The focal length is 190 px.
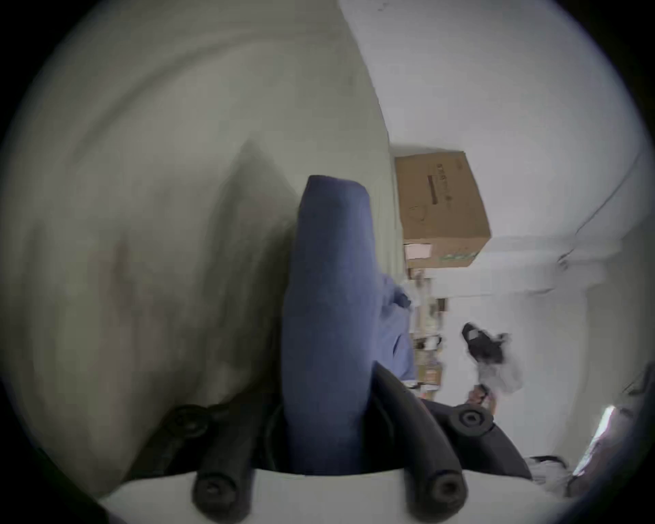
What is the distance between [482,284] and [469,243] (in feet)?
8.22

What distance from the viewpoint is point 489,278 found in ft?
8.19

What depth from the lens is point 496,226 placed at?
59.05 inches

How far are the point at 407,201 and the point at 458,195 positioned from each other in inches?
12.40

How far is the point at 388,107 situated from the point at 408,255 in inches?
33.16

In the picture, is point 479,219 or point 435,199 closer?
point 479,219

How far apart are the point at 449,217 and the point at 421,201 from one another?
0.18m

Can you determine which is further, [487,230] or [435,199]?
[435,199]

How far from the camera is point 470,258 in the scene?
1.01m

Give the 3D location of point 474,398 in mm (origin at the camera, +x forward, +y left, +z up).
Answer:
(274, -324, -300)

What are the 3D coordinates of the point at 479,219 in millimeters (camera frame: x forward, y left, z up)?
(819, -811, 233)

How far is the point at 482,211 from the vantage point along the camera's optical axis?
2.696ft

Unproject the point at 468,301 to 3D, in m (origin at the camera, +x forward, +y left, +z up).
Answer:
(2.554, -2.252, -0.613)

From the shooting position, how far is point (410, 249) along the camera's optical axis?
3.335 ft

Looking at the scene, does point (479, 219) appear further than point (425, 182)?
No

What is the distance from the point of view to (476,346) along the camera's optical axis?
30.1 cm

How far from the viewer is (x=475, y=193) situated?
0.86m

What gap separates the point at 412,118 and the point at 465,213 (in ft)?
1.93

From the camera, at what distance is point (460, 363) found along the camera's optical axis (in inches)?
89.64

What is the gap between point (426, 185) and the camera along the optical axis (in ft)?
3.26

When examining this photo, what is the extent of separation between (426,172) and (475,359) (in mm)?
1094
